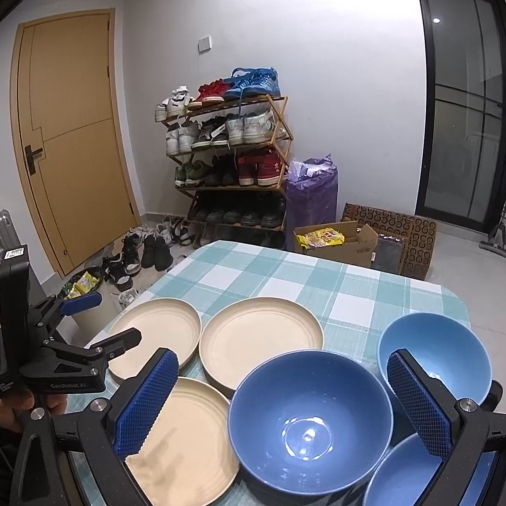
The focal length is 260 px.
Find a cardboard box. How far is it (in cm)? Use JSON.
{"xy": [338, 241], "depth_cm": 97.2}
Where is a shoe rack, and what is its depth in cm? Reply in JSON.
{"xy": [230, 168], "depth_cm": 119.8}
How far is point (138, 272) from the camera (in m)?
1.38
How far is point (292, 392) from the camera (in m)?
0.30
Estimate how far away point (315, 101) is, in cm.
99.6
